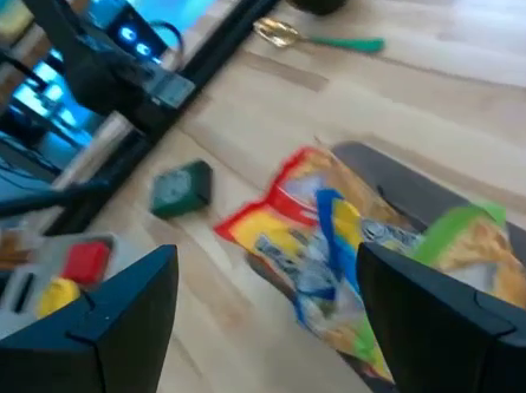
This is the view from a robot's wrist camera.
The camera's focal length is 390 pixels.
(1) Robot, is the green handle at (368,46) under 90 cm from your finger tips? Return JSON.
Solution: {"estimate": true}
